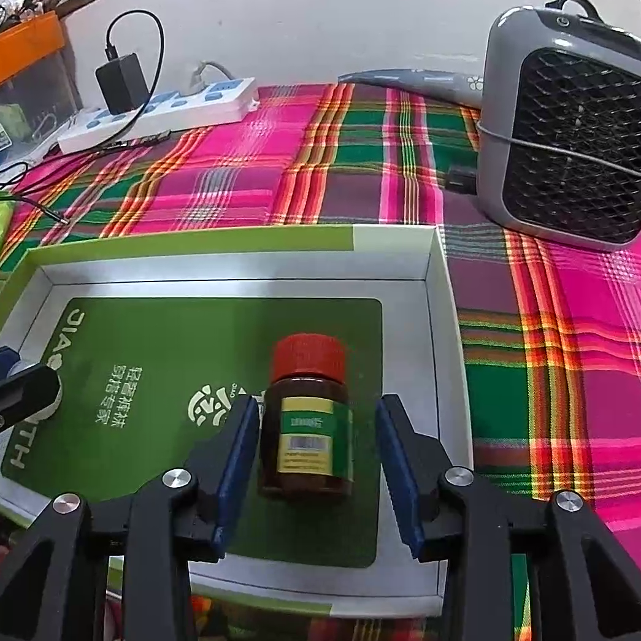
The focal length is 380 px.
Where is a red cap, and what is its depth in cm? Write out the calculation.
Pixel: (300, 354)
Endpoints: (273, 357), (345, 358)
Size in pixels = sqrt((345 - 273)**2 + (358 - 357)**2) = 72 px
Actual size ~ 2.5 cm
Depth = focal length * actual size / size in pixels = 380 * 2.5 / 72 = 13.2 cm
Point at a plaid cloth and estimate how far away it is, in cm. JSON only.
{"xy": [617, 379], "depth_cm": 13.4}
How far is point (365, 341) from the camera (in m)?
0.163
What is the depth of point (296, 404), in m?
0.117
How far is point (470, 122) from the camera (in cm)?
29.6
